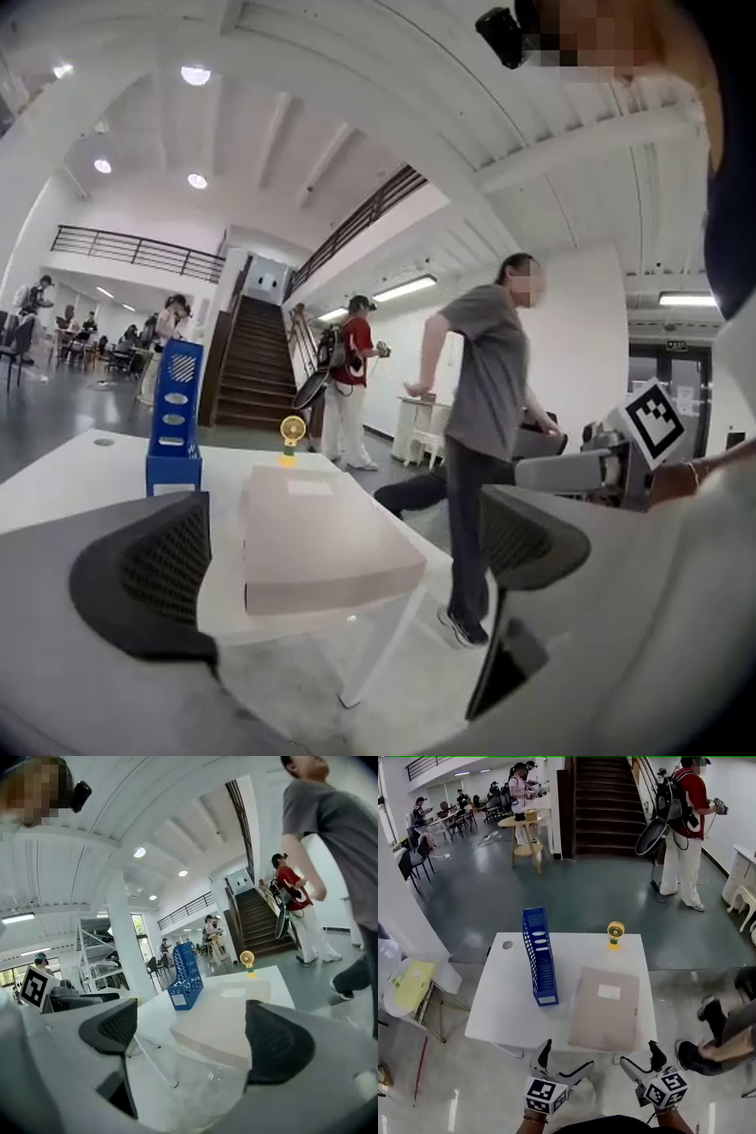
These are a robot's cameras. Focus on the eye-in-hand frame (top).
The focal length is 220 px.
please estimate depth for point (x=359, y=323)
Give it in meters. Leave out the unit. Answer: 1.992
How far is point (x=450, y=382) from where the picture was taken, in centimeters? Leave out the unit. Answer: 288.2
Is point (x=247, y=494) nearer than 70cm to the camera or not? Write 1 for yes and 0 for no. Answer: 1
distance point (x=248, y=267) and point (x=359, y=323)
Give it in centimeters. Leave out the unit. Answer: 583.4
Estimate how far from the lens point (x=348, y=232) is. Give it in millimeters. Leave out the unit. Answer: 3449
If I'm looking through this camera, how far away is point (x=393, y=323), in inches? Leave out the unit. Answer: 157.6
